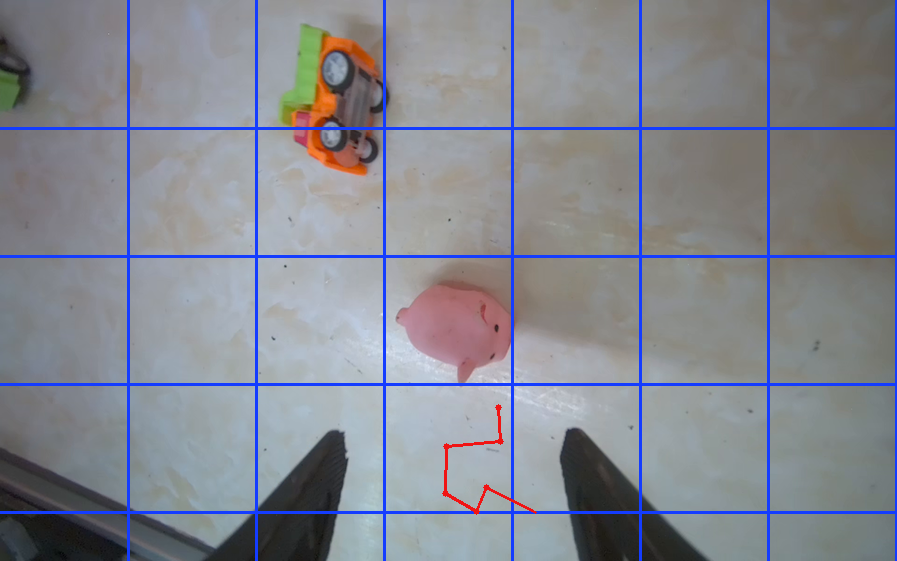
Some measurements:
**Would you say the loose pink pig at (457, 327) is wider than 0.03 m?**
Yes

